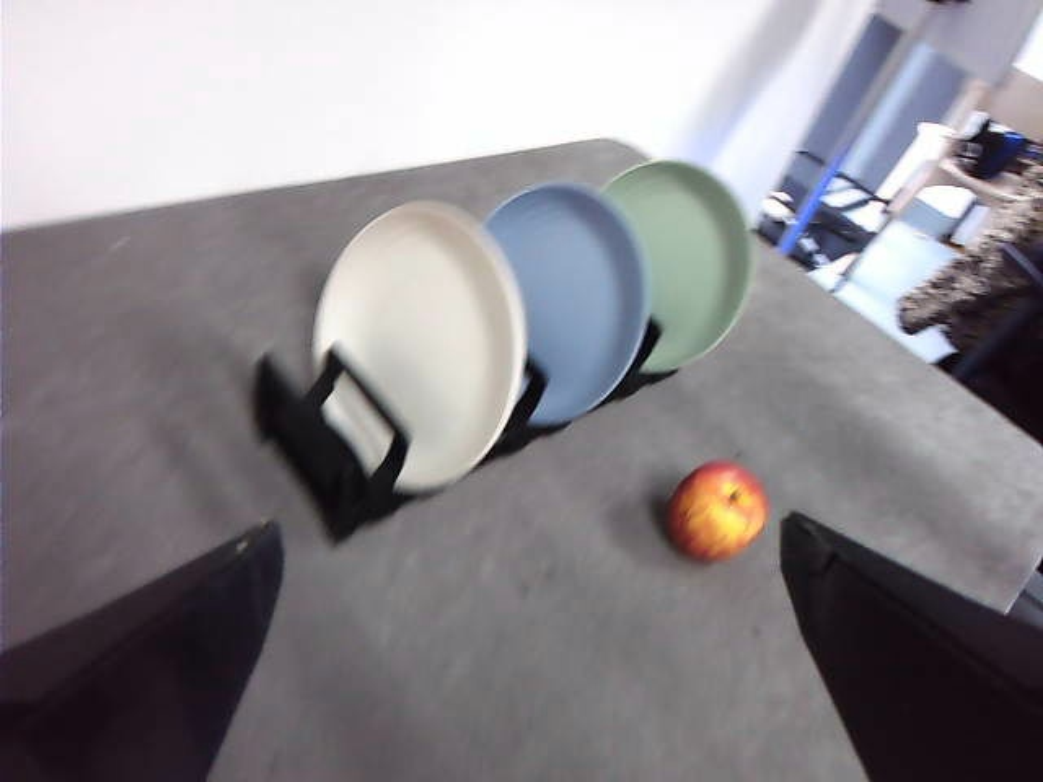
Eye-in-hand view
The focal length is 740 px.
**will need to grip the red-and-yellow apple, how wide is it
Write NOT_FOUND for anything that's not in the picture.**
0.085 metres

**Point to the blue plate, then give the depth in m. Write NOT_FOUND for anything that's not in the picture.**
x=569, y=297, 0.633 metres

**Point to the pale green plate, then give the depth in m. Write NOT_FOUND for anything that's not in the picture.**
x=685, y=259, 0.712 metres

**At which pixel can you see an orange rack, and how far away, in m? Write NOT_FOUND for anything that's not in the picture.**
NOT_FOUND

